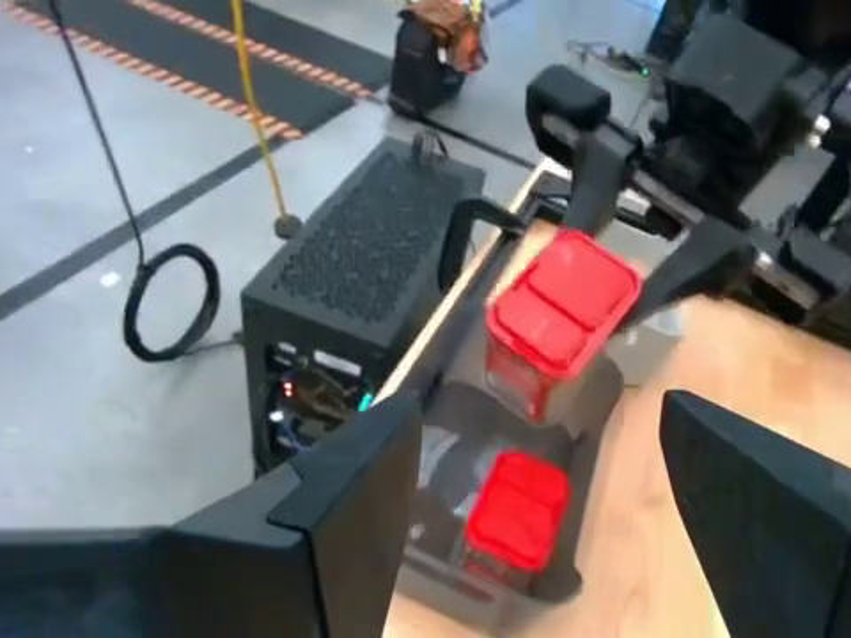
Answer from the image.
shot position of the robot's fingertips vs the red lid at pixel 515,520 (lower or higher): Higher.
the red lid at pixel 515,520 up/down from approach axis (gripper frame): 15 cm down.
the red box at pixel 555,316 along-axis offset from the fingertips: 14 cm.
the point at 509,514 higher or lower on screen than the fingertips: Lower.
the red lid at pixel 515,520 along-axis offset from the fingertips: 16 cm.
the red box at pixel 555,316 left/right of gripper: Right.
